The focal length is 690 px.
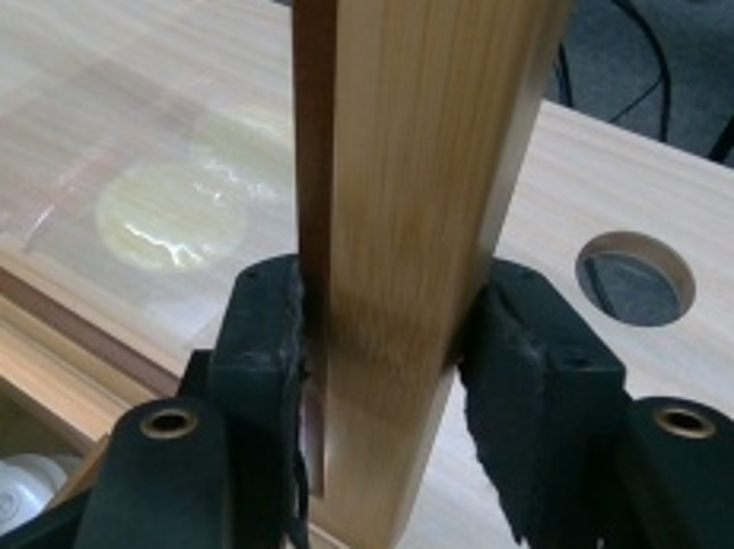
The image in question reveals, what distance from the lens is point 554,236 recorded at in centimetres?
32.0

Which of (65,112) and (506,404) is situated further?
(65,112)

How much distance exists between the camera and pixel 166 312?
0.292m

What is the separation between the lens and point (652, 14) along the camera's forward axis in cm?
142.2

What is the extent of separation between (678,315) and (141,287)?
233 millimetres

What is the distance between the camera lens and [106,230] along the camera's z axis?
31.6 cm

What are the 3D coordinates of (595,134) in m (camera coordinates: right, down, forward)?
(0.115, -0.071, 0.356)

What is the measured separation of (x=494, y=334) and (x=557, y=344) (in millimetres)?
11

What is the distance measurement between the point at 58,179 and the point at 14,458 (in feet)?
0.535

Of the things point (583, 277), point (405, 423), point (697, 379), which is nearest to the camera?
point (405, 423)

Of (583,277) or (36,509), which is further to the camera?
(583,277)

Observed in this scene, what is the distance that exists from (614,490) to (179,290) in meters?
0.249

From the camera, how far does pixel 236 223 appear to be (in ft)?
1.049

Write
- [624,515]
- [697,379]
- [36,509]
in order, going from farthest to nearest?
[697,379], [36,509], [624,515]

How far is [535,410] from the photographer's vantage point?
77mm

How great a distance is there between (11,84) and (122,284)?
160 millimetres

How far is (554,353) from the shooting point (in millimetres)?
76

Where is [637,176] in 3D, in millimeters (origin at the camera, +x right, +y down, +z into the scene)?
(130, -48, 341)

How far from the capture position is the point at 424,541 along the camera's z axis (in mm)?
244

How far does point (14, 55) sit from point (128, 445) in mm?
396

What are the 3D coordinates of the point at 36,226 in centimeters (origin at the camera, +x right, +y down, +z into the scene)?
(-15.7, -2.3, 31.7)

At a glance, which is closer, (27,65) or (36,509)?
(36,509)

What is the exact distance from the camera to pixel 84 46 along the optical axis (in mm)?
390
